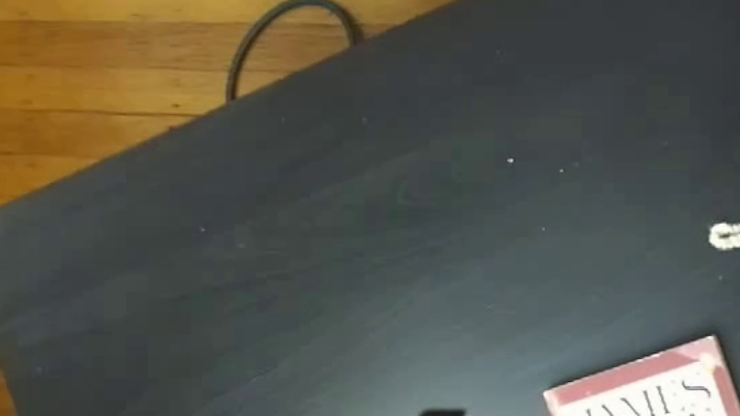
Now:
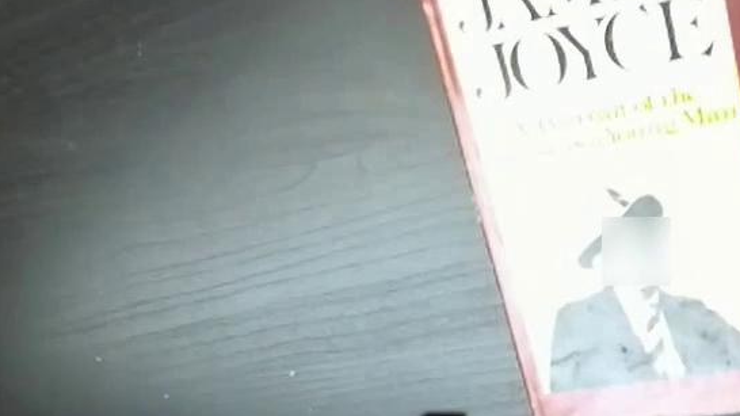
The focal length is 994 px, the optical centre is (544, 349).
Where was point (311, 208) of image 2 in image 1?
out of view
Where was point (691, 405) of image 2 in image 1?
out of view
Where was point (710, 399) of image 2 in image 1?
out of view
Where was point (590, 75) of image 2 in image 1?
out of view
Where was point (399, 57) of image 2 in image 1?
out of view
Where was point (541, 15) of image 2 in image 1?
out of view
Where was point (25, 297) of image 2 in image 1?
out of view
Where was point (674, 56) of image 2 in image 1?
out of view
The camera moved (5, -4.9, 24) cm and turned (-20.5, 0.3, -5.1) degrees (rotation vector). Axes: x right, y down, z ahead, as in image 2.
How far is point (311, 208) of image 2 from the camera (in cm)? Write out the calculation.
Same point in image 1: out of view, so can't triangulate
Estimated depth ≈ 38.3 cm
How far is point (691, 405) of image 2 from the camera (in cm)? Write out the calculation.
Same point in image 1: out of view, so can't triangulate
Estimated depth ≈ 37.4 cm
